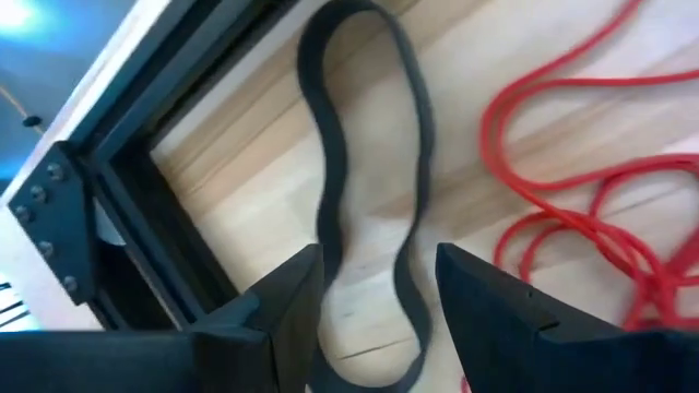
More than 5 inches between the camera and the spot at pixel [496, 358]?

no

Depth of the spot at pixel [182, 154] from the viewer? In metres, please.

around 0.155 metres

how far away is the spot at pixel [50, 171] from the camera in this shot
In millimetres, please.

around 157 millimetres

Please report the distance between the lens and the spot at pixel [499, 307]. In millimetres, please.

around 70 millimetres

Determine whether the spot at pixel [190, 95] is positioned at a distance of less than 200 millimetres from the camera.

yes

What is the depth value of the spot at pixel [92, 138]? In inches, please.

around 5.9 inches

